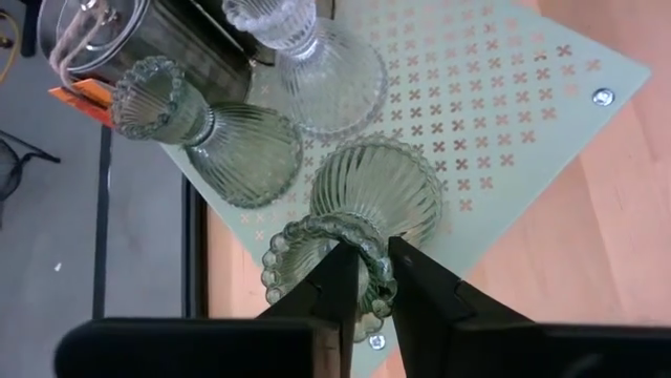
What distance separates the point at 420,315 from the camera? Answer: 7.2cm
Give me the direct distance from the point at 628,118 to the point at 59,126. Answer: 238.9cm
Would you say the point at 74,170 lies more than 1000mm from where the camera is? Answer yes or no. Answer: yes
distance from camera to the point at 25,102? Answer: 198.8cm
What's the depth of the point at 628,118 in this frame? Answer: 27.8cm
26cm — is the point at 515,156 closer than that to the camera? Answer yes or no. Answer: yes
